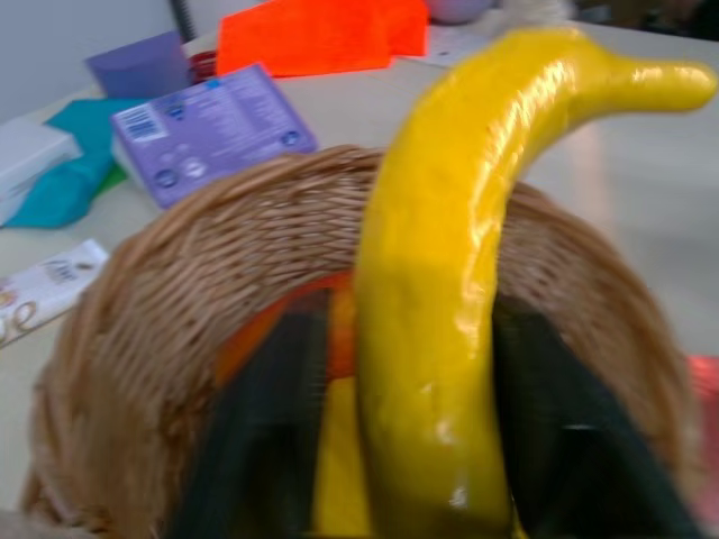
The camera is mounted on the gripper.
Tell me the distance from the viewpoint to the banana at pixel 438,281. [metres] 0.080 metres.
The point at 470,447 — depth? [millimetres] 72 millimetres.
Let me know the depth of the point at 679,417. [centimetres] 12.1 centimetres.
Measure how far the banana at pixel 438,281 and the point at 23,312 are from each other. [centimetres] 30.0 centimetres.
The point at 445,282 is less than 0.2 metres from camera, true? Yep.
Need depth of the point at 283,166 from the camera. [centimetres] 20.1 centimetres.
